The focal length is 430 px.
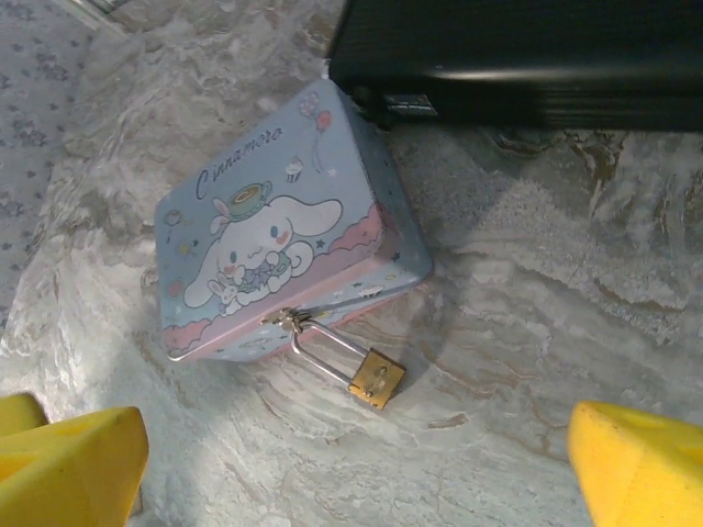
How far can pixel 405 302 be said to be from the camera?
0.283m

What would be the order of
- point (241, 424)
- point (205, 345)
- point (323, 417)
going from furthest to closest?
1. point (241, 424)
2. point (323, 417)
3. point (205, 345)

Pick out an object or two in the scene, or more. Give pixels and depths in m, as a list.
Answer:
- pastel tin (276, 235): 0.256 m
- padlock (376, 379): 0.260 m

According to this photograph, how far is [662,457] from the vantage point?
67 mm

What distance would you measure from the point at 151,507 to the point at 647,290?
39.8 cm

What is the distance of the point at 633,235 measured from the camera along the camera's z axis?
0.223m

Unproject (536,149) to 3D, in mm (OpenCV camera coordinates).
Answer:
(112, -69, 262)

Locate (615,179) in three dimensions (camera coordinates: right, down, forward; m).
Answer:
(0.144, -0.046, 0.234)

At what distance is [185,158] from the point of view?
0.461 m

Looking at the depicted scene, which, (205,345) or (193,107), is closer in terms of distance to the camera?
(205,345)

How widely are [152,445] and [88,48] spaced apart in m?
0.648

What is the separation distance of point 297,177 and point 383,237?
74 mm

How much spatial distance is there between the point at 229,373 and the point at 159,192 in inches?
9.25

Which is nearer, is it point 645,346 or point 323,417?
point 645,346

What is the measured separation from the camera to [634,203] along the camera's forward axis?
0.743ft

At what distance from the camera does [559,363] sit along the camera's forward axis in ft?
0.744

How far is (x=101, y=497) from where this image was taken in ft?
0.261

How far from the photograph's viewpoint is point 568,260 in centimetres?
23.7
